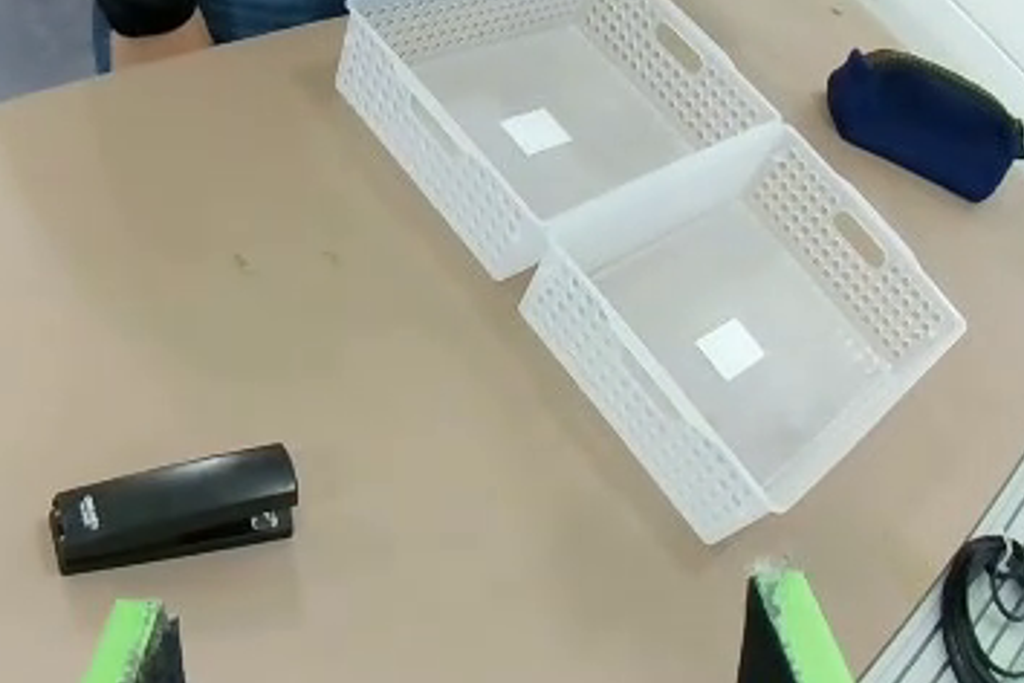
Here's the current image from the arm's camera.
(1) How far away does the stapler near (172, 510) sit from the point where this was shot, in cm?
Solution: 46.4
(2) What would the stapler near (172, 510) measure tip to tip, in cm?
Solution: 11.5
